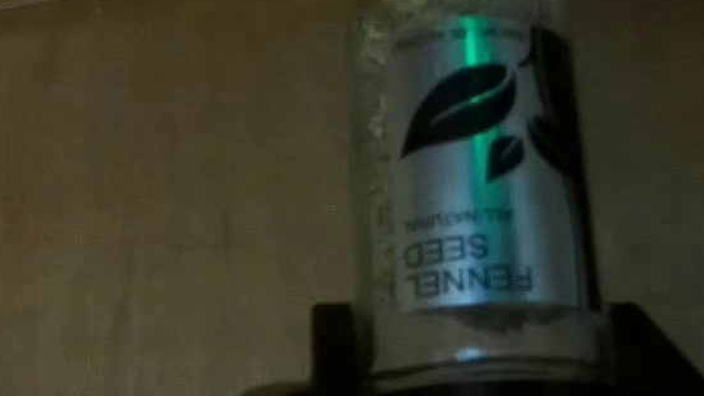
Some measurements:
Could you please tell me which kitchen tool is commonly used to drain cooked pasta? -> A colander
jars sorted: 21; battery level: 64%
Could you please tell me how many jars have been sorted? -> 21 jars
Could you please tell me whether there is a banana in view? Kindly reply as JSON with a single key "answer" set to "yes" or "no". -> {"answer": "no"}
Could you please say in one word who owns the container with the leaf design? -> Unknown
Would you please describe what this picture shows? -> A clear spice jar with a silver fennel seed label decorated with dark leaves appears upside down between dark gripper fingers, in front of a plain brownish surface.
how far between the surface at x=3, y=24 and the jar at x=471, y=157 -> approximately 16.1 in
